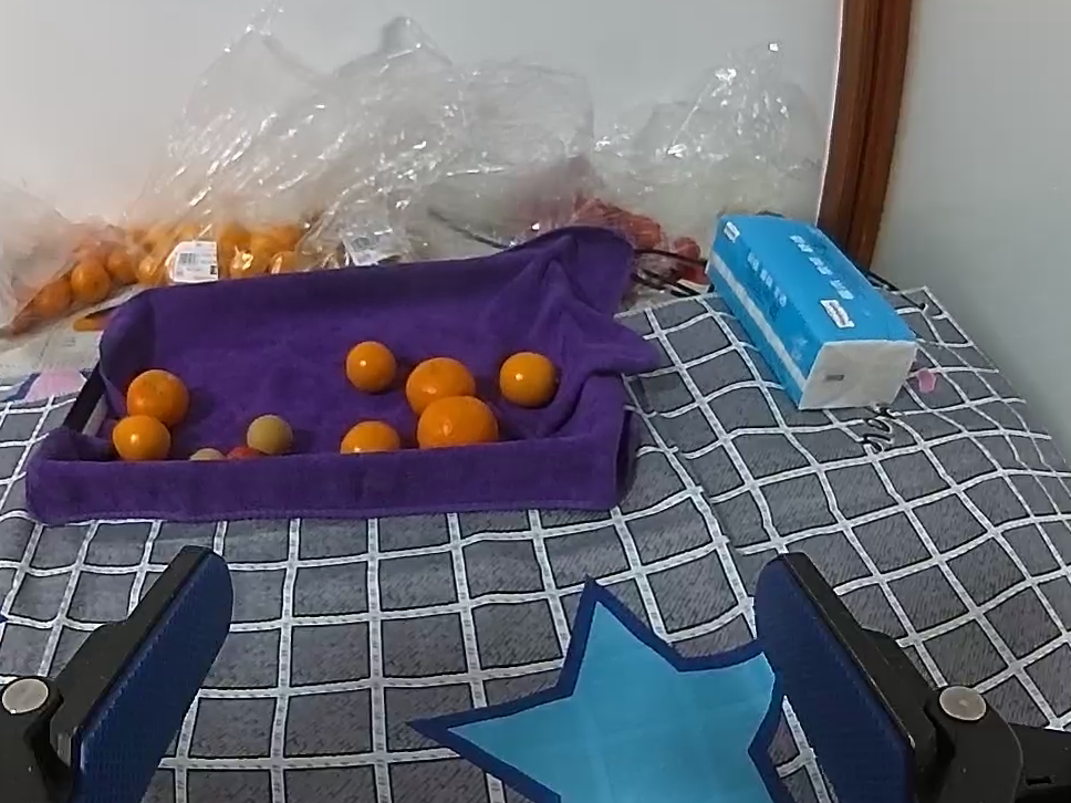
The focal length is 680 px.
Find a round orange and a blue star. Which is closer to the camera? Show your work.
Round orange: pixel (454, 420), depth ≈ 35.3 cm
Blue star: pixel (644, 755), depth ≈ 23.4 cm
Comparison: 23.4 < 35.3
Closer: blue star
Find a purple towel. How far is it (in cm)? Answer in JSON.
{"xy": [257, 346], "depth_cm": 47.5}
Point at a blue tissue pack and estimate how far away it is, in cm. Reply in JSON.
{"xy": [822, 326], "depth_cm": 36.7}
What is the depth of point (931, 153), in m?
0.53
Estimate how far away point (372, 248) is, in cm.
52.9
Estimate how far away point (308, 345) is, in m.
0.47
